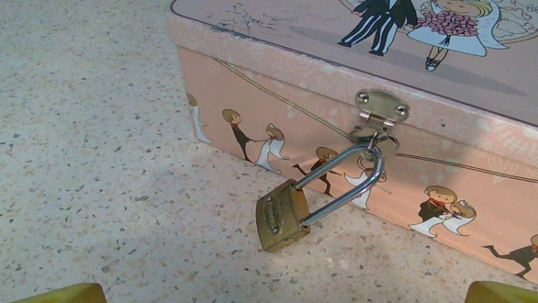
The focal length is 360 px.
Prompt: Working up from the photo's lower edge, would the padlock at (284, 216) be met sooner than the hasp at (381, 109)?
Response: yes

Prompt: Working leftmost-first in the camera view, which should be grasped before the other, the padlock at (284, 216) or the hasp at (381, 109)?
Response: the padlock

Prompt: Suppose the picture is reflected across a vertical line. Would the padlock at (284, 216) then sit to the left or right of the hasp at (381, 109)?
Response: right

